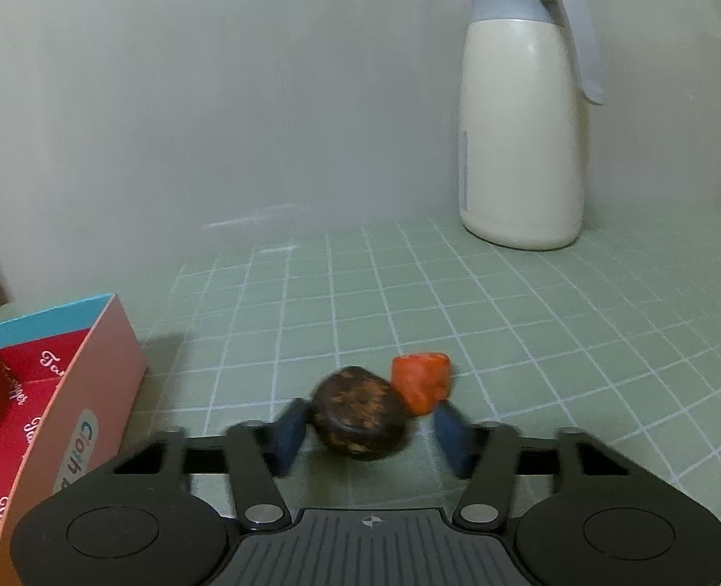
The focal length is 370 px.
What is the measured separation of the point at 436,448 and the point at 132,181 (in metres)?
0.434

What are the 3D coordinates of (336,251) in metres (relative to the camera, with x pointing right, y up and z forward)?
(-0.022, 0.039, 0.341)

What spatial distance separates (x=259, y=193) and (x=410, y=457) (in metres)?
0.339

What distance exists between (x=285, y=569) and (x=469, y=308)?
0.714ft

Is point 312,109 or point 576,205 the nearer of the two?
point 576,205

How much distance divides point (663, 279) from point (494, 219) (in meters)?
0.172

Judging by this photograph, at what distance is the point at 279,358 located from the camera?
217mm

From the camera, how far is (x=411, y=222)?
15.35 inches

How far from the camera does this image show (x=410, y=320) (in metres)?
0.236

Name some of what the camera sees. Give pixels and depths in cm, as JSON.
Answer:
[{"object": "table", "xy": [544, 334], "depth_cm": 20.9}]

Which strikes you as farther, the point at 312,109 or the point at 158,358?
the point at 312,109

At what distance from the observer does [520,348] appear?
0.201m

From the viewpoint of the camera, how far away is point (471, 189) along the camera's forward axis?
31.8 centimetres

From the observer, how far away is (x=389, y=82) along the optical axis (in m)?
0.346

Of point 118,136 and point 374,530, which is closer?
point 374,530

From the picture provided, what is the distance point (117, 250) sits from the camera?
409mm

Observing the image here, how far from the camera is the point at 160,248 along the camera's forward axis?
0.415 metres

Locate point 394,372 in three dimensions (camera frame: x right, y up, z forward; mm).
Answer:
(16, -39, 174)
